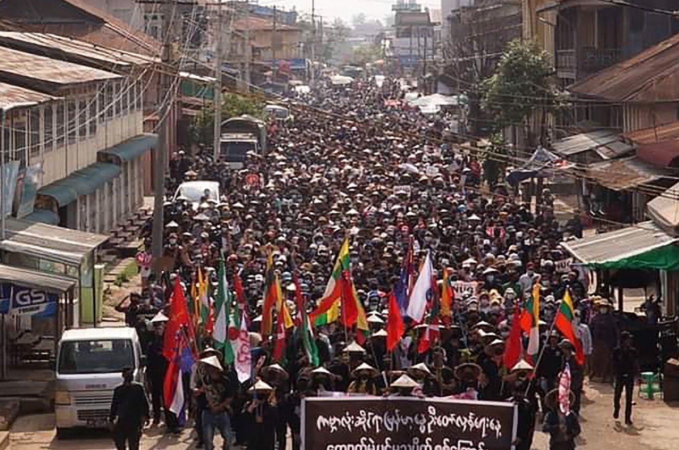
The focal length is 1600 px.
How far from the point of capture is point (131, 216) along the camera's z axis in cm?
4749

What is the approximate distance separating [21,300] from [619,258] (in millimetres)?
9532

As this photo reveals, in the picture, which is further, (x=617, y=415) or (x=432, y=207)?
(x=432, y=207)

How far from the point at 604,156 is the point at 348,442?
25.1 m

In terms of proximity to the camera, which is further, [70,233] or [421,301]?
[70,233]

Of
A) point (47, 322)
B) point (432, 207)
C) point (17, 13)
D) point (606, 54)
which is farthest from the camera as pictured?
point (17, 13)

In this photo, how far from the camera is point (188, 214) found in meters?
40.4

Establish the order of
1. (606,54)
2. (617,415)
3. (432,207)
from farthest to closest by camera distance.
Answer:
(606,54), (432,207), (617,415)

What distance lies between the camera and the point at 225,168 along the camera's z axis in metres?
54.3

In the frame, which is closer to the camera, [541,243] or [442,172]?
[541,243]

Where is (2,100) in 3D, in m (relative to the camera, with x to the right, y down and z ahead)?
(-5.46, -2.02, 25.88)

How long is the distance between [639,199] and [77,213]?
13290mm

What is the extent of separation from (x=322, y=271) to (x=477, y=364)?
1028 cm

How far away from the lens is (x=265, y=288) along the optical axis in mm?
24257

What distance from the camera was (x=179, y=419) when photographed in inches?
835

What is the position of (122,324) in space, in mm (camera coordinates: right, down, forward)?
(-4075, 1860, 29957)

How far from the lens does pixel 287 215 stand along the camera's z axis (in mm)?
39878

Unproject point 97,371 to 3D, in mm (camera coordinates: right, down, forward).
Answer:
(-3214, 1937, 21189)

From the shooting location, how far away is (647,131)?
130ft

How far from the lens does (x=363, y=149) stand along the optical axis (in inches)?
2405

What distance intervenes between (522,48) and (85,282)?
2875cm

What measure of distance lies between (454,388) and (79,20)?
44865 mm

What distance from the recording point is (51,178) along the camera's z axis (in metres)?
34.4
